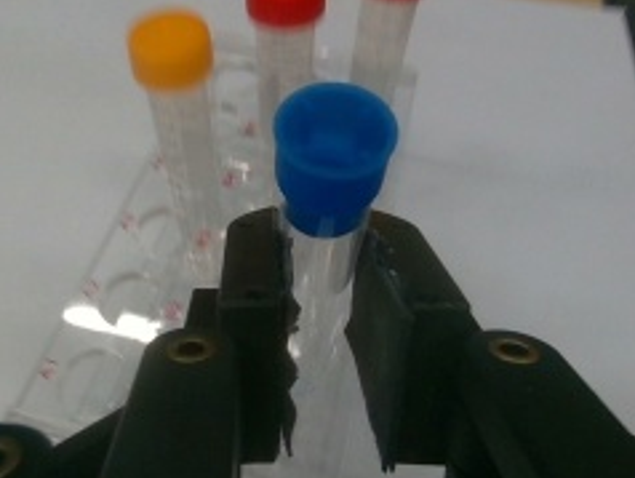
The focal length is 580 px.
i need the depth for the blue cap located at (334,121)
0.064 m
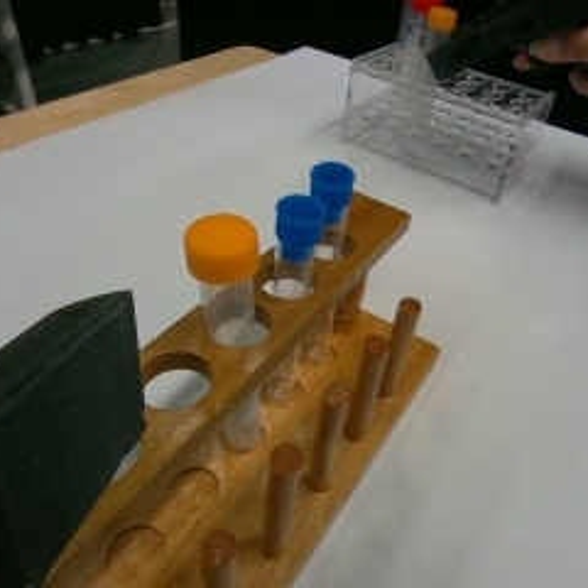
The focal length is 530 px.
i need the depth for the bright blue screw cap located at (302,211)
0.178 m
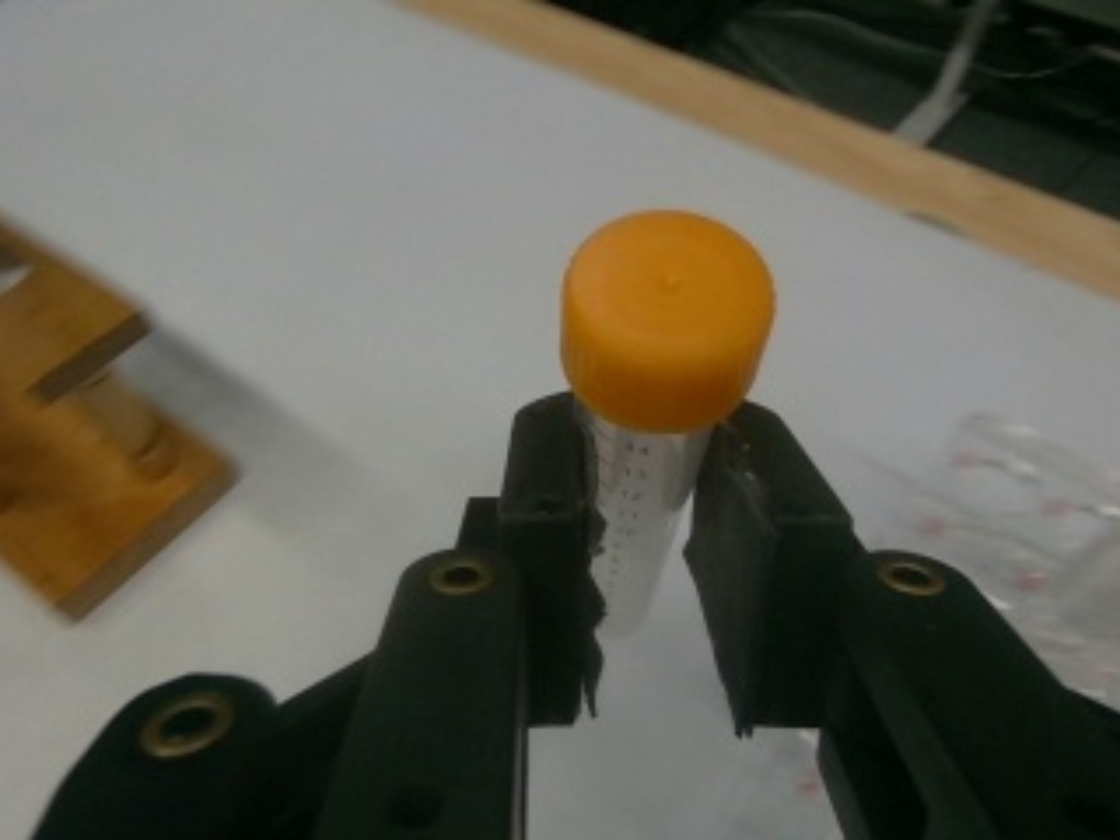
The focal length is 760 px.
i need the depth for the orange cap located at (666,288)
0.059 m
